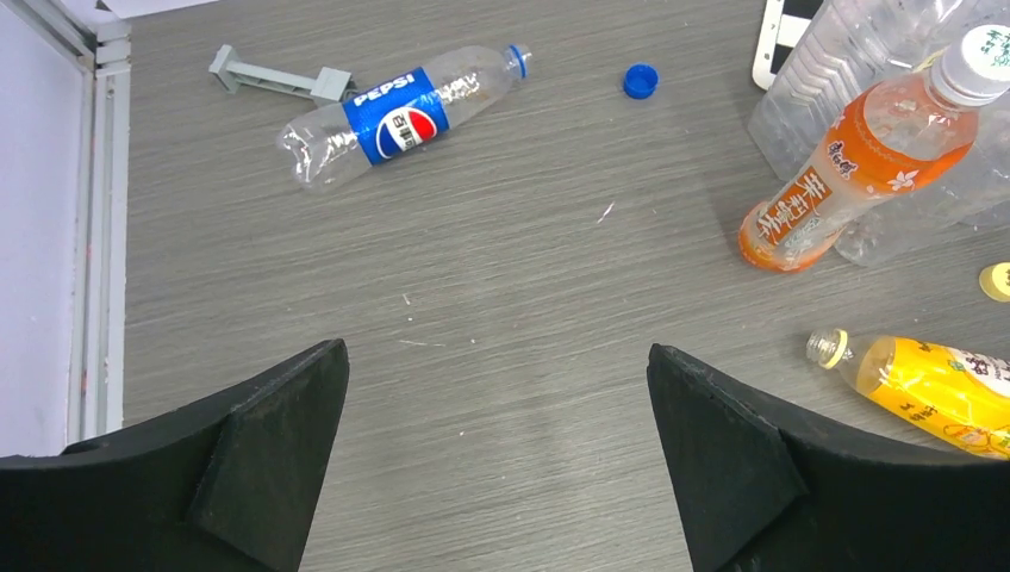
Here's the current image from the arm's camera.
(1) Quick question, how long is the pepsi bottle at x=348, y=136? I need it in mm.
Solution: approximately 226mm
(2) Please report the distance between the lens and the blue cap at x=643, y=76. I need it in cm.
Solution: approximately 48.2cm
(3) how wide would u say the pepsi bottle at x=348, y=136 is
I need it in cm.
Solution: approximately 5.8cm
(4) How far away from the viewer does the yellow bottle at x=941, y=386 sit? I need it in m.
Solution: approximately 0.343m
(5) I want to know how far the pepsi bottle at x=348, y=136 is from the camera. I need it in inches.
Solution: approximately 16.9in
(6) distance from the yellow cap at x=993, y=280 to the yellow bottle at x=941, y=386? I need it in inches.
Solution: approximately 5.2in
